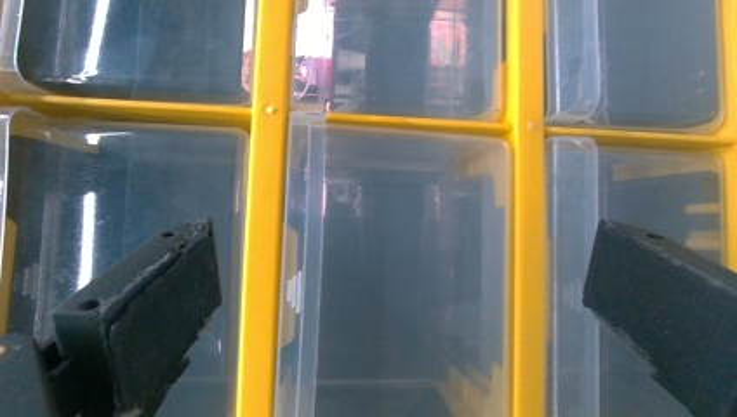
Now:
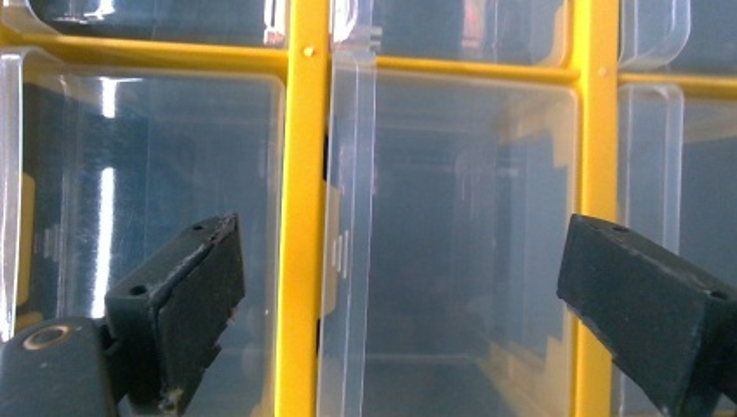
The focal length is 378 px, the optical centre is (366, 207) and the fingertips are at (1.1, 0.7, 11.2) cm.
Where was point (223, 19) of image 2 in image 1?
[195, 80]
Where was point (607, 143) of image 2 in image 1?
[536, 186]
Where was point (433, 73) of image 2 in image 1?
[383, 127]
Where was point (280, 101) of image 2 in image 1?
[245, 151]
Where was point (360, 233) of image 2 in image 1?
[312, 273]
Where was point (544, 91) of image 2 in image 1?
[482, 142]
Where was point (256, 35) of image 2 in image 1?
[225, 93]
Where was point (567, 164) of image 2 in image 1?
[504, 205]
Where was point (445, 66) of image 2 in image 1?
[393, 121]
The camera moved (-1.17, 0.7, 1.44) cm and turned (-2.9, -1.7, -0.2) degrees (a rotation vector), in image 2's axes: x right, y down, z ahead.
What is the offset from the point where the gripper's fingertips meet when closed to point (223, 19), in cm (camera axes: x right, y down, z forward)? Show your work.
Match in image 1: (195, 80)
Lens distortion: small
With the camera's turn undone = (195, 80) rotated by (2.9, 1.7, 0.2) degrees = (206, 60)
Disparity in y = 60 - 19 = 41 px
Pixels from centre = 60 - 207 = -147 px
Depth = (focal length × move down - pixels from centre × move ahead) / disparity = (378 × 0.7 - (-147) × 1.44) / 41 = (264.6 - (-211.68)) / 41 = 476.28 / 41 = 11.6 cm
Right of the camera = (x - centre x) × depth / focal length = (223 - 366) × 11.6 / 378 = -4.4 cm
Down from the camera = (y - centre y) × depth / focal length = (19 - 207) × 11.6 / 378 = -5.8 cm
Offset = (right, down, depth) - fingertips = (-4.4, -5.8, 11.6) - (1.1, 0.7, 11.2) = (-5.5, -6.5, 0.4) cm
If I closed now, would that point be between the fingertips? no
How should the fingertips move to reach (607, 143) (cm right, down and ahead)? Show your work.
Match in image 1: (536, 186)
Lens distortion: small
With the camera's turn undone = (536, 186) rotated by (2.9, 1.7, 0.2) degrees = (551, 167)
Disparity in x = 551 - 607 = -56 px
Pixels from centre = 551 - 366 = 185 px
Depth = (focal length × move right - pixels from centre × move ahead) / disparity = (378 × (-1.17) - 185 × 1.44) / (-56) = (-442.26 - 266.4) / (-56) = -708.66 / (-56) = 12.7 cm
Right of the camera = (x - centre x) × depth / focal length = (607 - 366) × 12.7 / 378 = 8.1 cm
Down from the camera = (y - centre y) × depth / focal length = (143 - 207) × 12.7 / 378 = -2.2 cm
Offset = (right, down, depth) - fingertips = (8.1, -2.2, 12.7) - (1.1, 0.7, 11.2) = (7.0, -2.9, 1.5) cm
If I closed now, would that point be between the fingertips? no
